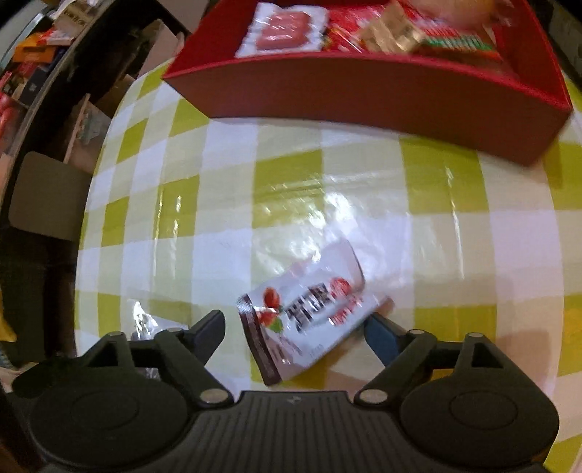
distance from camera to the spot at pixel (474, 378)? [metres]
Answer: 0.055 metres
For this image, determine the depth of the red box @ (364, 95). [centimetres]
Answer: 13.8 centimetres
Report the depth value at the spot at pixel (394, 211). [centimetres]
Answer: 16.0 centimetres
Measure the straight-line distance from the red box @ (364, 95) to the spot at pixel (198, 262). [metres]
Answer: 0.171 metres
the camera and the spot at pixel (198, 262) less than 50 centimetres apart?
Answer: yes
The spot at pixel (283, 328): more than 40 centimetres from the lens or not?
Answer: no
